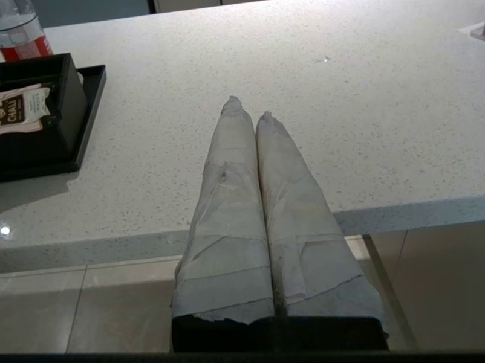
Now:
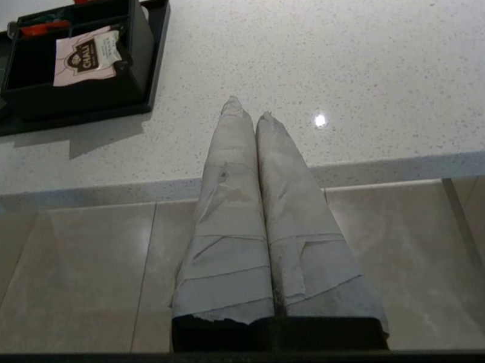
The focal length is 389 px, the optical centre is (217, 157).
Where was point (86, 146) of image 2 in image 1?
[2, 205]
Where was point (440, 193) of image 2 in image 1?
[369, 268]
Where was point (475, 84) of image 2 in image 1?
[387, 147]
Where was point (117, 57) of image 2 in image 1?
[45, 111]
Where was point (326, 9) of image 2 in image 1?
[254, 82]
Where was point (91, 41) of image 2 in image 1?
[19, 96]
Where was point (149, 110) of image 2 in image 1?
[76, 169]
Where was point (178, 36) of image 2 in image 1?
[112, 101]
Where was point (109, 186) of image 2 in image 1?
[23, 247]
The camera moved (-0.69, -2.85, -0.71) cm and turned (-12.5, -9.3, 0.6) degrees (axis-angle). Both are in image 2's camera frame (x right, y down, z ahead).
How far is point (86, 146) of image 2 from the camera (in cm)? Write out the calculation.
In image 1: (2, 205)
Lens distortion: small
Without the rotation = (2, 205) rotated by (12.5, 9.3, -0.6) degrees = (79, 121)
Parallax in y = 121 - 146 = -25 px
Pixels from centre = 121 - 157 = -36 px
Depth = (focal length × move down - pixels from centre × move ahead) / parallax = (389 × (-2.85) - (-36) × (-0.71)) / (-25) = (-1108.65 - 25.56) / (-25) = -1134.21 / (-25) = 45.4 cm
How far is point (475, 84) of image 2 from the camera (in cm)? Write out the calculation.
In image 1: (387, 147)
Lens distortion: small
Without the rotation = (387, 147) rotated by (12.5, 9.3, -0.6) degrees = (476, 53)
Parallax in y = 53 - 84 = -31 px
Pixels from centre = 53 - 157 = -104 px
Depth = (focal length × move down - pixels from centre × move ahead) / parallax = (389 × (-2.85) - (-104) × (-0.71)) / (-31) = (-1108.65 - 73.84) / (-31) = -1182.49 / (-31) = 38.1 cm
